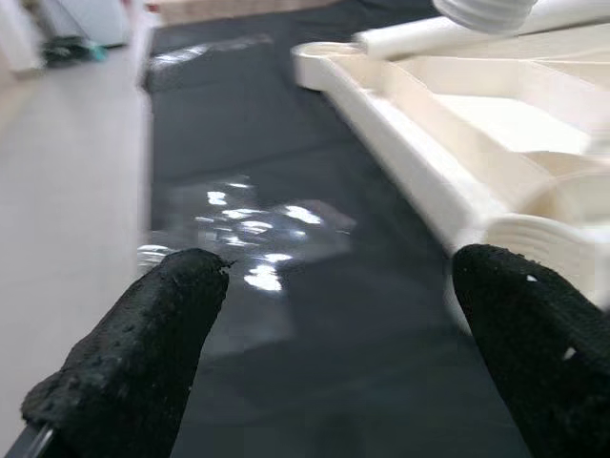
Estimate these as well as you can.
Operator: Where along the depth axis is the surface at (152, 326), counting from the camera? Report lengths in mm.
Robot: 65
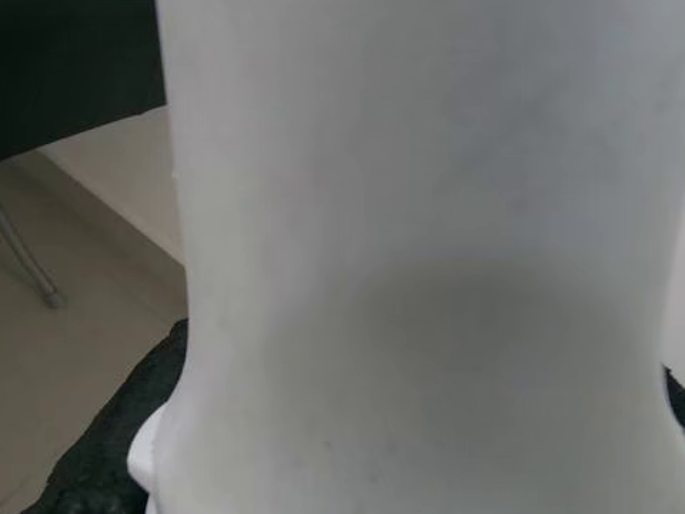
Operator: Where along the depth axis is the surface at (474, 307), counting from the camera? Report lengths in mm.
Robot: 54
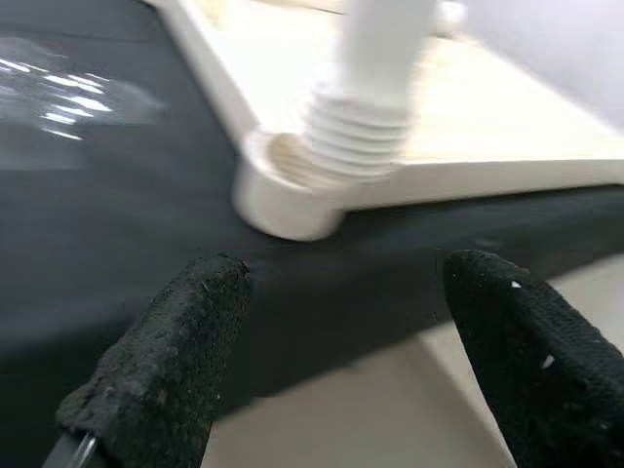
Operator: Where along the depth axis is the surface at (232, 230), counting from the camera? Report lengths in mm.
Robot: 188
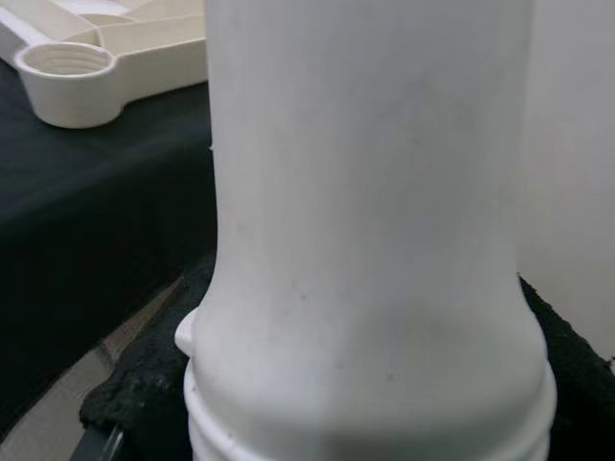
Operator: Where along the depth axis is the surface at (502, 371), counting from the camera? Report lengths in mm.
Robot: 60
